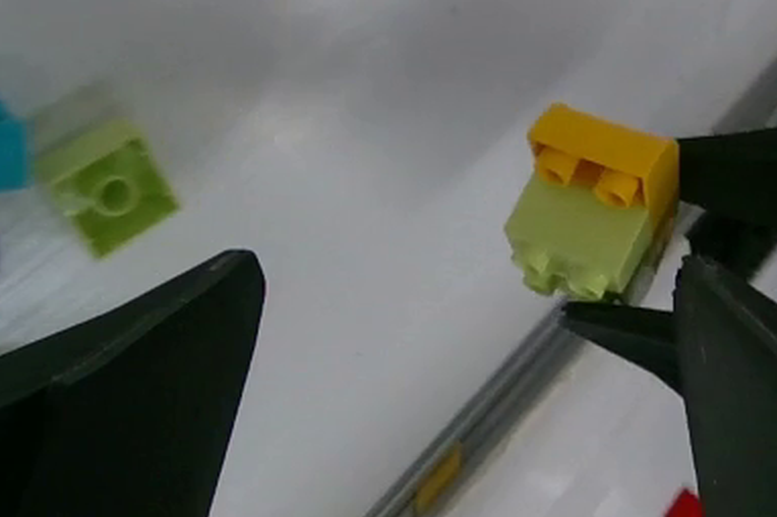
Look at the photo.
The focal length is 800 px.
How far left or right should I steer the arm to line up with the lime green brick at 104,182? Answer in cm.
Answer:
For the lime green brick at 104,182: 11.2 cm to the left.
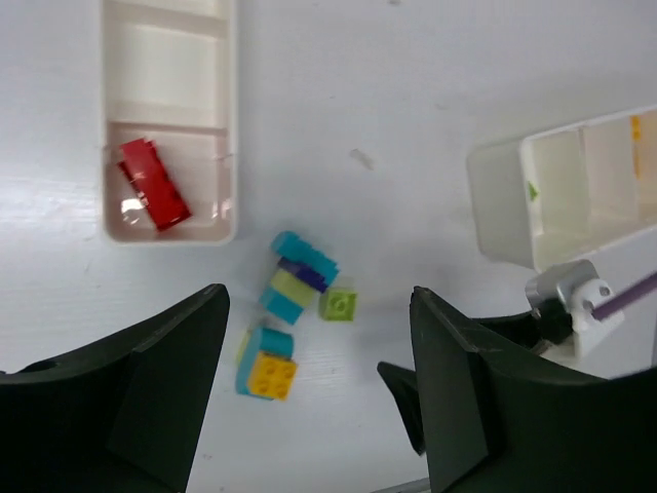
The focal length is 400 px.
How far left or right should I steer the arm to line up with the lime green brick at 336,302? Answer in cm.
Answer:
For the lime green brick at 336,302: 1.3 cm to the right.
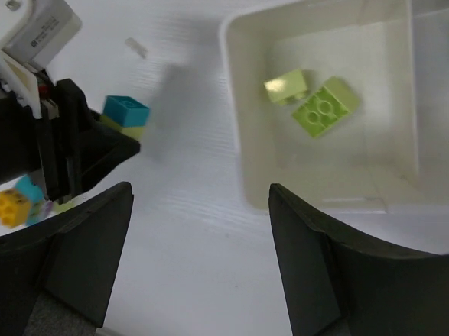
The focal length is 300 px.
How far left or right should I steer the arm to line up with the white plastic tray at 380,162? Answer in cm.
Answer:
For the white plastic tray at 380,162: 15.6 cm to the right.
